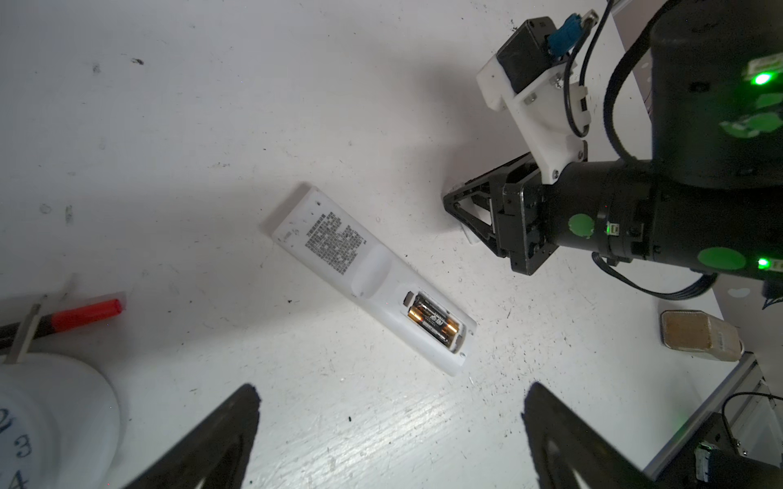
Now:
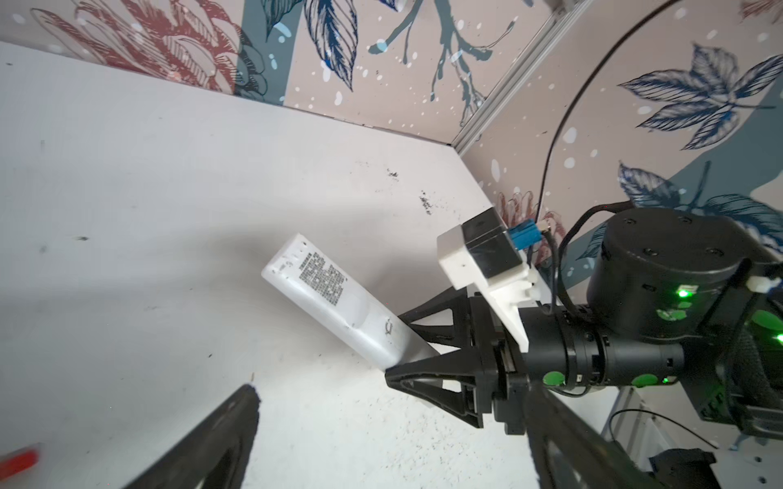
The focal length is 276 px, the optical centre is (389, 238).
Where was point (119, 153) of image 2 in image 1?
out of view
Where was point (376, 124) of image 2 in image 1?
out of view
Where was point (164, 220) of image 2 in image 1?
[230, 51]
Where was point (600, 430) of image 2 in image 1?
[703, 399]
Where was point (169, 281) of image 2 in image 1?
[239, 135]
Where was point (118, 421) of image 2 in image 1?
[195, 286]
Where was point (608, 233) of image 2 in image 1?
moved
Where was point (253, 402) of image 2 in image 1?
on the gripper
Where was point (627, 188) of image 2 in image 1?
out of view
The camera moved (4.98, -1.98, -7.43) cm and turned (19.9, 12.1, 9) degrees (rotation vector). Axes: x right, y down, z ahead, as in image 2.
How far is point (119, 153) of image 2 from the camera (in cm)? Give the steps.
In image 1: out of view, so can't triangulate
Depth ~ 30.8 cm
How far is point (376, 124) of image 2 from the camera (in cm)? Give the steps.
In image 1: out of view, so can't triangulate
Depth ~ 70.3 cm
